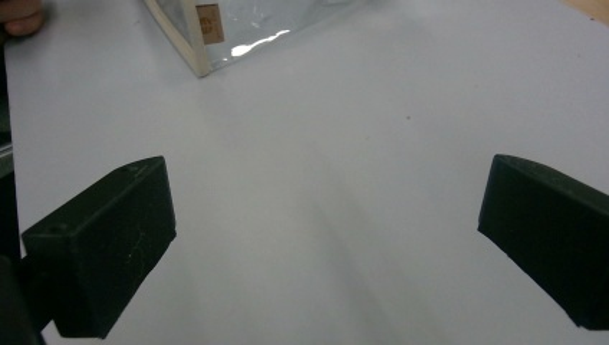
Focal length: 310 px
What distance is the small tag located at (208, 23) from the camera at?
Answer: 24.9 centimeters
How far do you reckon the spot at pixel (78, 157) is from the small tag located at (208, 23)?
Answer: 14.8 centimeters
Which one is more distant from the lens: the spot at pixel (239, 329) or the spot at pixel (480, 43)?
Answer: the spot at pixel (480, 43)
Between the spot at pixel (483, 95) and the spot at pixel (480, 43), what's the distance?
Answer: 6.4 centimeters
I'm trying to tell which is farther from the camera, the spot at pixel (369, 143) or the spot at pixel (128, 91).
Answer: the spot at pixel (128, 91)
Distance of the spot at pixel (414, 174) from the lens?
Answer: 21.7 centimeters
